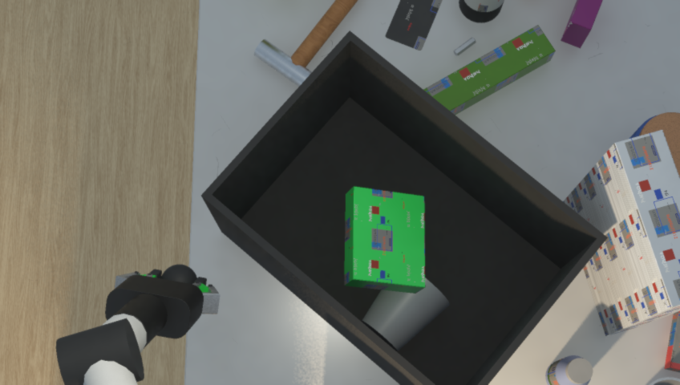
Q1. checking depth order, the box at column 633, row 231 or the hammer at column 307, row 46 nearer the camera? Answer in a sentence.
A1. From the camera's viewpoint, the closer of the box at column 633, row 231 and the hammer at column 307, row 46 is the box.

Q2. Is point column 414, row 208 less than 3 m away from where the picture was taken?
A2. yes

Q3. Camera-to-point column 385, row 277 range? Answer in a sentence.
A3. In this image, the depth of point column 385, row 277 is roughly 1.34 m.

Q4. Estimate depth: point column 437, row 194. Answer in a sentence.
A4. The range from the camera to point column 437, row 194 is 1.50 m.

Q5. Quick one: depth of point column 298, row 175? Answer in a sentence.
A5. Point column 298, row 175 is at a depth of 1.50 m.

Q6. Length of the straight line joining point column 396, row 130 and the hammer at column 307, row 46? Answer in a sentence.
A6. From point column 396, row 130 to the hammer at column 307, row 46 it is 0.17 m.

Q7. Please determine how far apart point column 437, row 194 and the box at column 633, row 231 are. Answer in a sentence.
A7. In the real scene, point column 437, row 194 and the box at column 633, row 231 are separated by 0.34 m, point to point.

